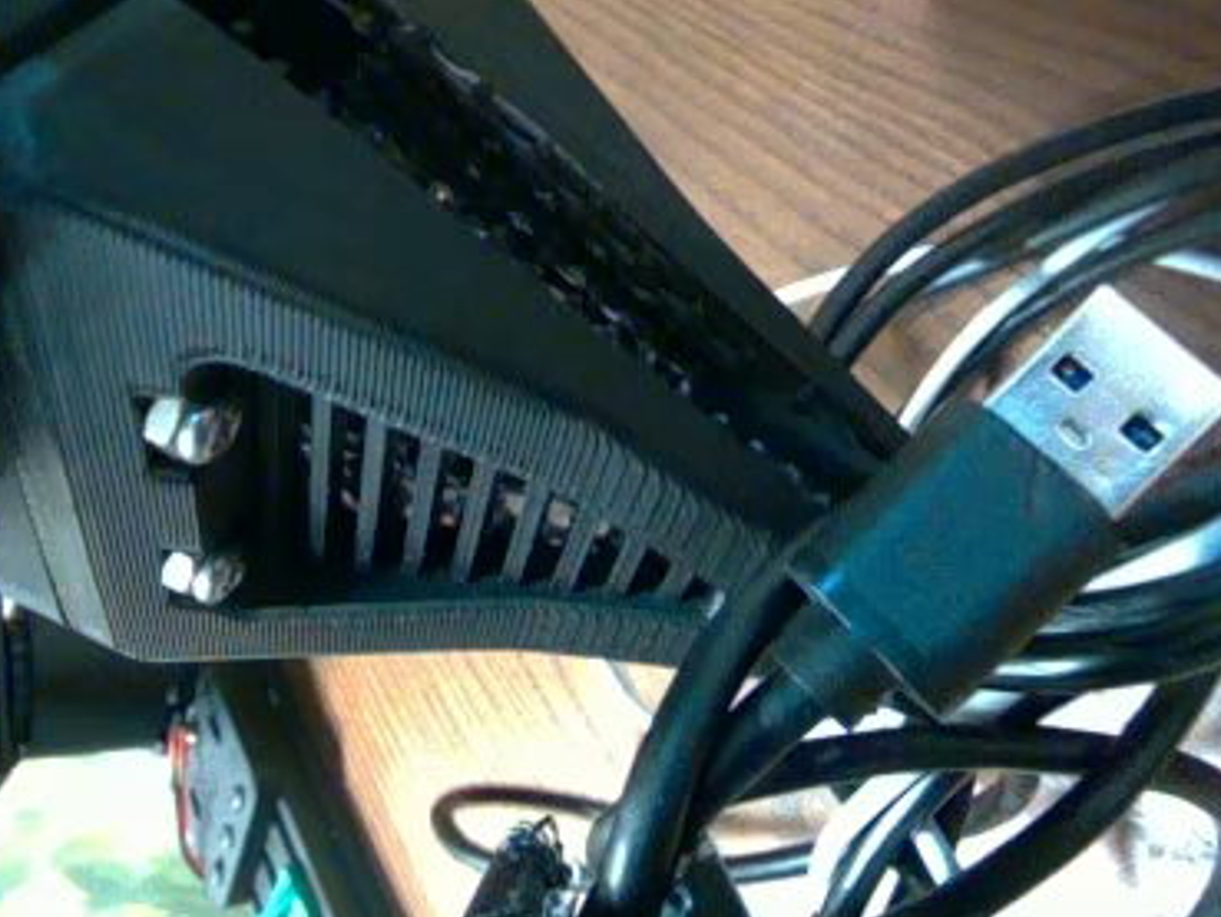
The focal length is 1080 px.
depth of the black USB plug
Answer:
Measured from the camera, the black USB plug is 3 inches away.
